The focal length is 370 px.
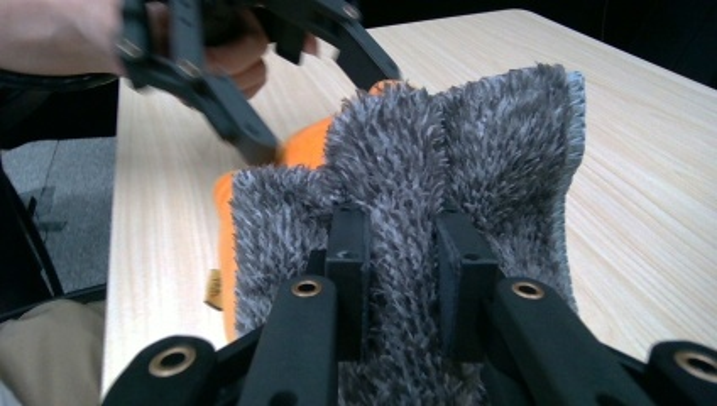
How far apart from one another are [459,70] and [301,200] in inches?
15.68

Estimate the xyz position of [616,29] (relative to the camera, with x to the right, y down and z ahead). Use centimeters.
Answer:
(92.3, -62.3, 129.8)

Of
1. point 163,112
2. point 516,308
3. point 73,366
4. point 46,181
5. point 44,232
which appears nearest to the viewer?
point 516,308

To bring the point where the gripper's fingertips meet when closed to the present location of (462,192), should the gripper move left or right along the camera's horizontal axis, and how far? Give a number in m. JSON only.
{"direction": "right", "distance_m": 0.018}

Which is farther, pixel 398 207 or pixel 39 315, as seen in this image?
pixel 39 315

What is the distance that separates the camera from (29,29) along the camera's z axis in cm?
21.8

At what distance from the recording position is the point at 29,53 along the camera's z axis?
22.8cm

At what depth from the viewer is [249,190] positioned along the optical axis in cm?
9.2

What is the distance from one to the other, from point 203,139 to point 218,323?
0.18 m

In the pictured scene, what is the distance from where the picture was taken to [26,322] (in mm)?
276

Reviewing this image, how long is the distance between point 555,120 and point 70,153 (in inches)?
69.00

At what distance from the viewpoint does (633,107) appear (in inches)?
14.77

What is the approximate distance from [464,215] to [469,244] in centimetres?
1.4

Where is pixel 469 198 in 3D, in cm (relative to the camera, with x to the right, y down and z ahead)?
(2.8, -0.1, 9.3)

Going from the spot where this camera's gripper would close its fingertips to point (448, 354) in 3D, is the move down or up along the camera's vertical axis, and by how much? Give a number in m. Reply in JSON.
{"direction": "down", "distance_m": 0.024}

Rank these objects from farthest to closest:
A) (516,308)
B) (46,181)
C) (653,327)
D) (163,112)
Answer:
(46,181) > (163,112) > (653,327) > (516,308)

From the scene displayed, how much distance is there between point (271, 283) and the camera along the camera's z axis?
0.09 m

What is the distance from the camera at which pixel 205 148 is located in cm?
31.3

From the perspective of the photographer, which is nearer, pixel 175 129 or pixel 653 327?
pixel 653 327

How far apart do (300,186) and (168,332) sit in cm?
15.4

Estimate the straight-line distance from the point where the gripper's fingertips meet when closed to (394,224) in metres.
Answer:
0.03

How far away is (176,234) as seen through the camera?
0.24 metres

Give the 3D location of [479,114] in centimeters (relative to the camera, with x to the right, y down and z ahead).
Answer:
(2.9, -2.2, 8.8)

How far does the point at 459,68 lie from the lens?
434 millimetres

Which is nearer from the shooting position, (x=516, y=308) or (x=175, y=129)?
(x=516, y=308)

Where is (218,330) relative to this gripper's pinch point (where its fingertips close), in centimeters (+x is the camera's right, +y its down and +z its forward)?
(-8.3, 6.0, 8.4)

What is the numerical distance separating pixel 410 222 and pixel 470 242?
15 mm
